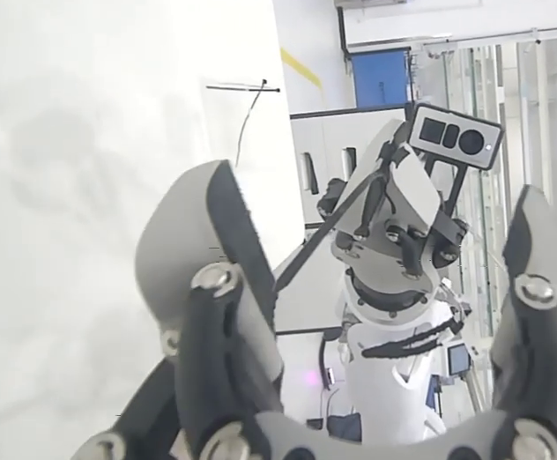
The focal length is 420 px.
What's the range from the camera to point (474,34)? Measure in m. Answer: approximately 3.279 metres
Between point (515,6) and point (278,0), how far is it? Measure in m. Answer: approximately 2.286 metres
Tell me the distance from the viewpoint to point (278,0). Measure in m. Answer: approximately 2.381 metres
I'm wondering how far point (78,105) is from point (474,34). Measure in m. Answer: approximately 4.002 metres
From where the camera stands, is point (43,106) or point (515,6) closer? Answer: point (43,106)
